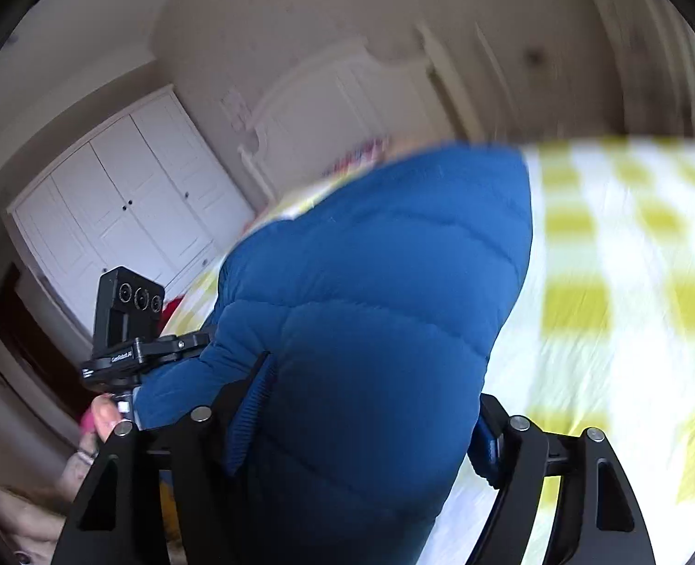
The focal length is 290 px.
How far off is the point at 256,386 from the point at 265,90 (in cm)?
167.9

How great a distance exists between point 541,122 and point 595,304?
999 mm

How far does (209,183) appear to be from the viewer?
1.925 metres

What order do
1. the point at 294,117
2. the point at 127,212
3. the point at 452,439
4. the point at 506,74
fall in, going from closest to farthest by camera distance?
the point at 452,439, the point at 506,74, the point at 294,117, the point at 127,212

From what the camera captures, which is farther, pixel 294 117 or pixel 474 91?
pixel 294 117

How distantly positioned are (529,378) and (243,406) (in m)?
0.197

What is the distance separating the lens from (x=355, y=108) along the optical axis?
3.738ft

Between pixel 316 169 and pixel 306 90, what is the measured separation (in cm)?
46.4

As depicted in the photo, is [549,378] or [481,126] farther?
[481,126]

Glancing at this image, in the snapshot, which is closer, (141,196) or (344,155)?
(344,155)

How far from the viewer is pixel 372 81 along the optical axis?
1007 millimetres

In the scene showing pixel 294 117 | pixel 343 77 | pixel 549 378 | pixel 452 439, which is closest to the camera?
pixel 452 439

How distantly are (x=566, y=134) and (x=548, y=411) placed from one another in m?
1.107

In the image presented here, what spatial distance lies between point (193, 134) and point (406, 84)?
169.0 cm

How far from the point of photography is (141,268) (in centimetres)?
167.0

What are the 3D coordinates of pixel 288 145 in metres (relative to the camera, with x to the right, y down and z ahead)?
(-0.343, -0.787, 1.493)

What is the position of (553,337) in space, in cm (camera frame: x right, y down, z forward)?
(16.6, 4.3, 18.5)

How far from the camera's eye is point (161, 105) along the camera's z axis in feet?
5.097

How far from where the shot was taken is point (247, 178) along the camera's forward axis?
189.9 cm

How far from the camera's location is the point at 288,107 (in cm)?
130.0

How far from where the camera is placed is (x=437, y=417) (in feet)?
0.255

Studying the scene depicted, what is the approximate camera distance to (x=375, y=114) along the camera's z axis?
111.5cm

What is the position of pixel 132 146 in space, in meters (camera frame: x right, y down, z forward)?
(-1.592, -1.011, 1.492)
